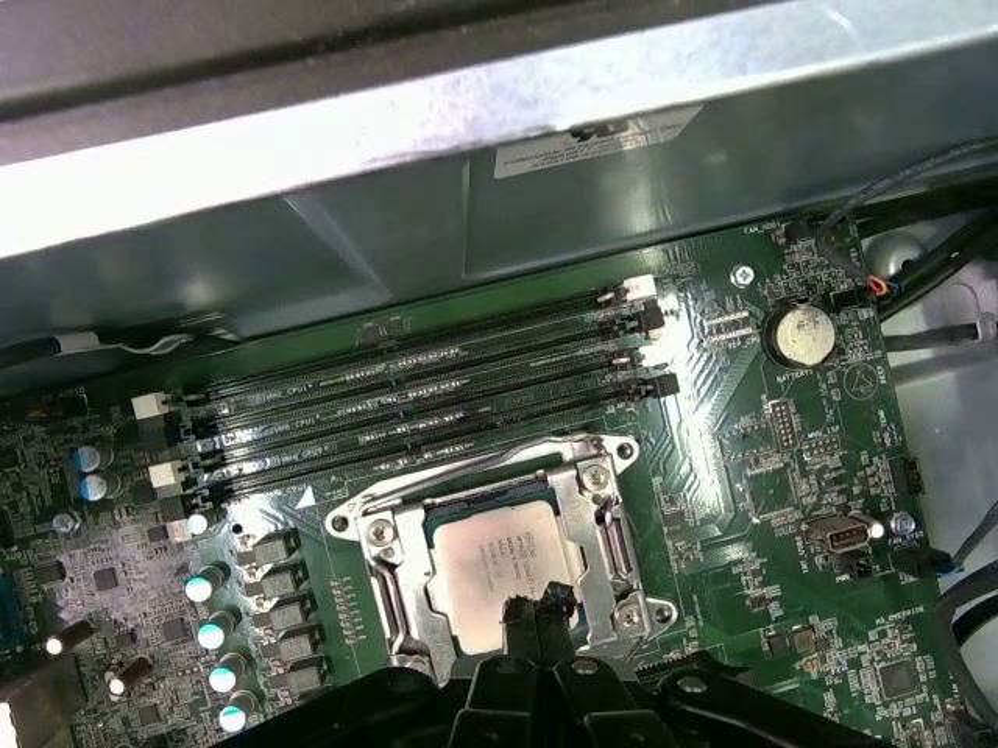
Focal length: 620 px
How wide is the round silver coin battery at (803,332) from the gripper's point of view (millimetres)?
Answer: 21 millimetres.
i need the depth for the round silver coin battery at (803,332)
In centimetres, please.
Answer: 20.2 centimetres.
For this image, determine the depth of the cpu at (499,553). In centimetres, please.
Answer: 19.4 centimetres.
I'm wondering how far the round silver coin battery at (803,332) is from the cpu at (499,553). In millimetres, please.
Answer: 122 millimetres.
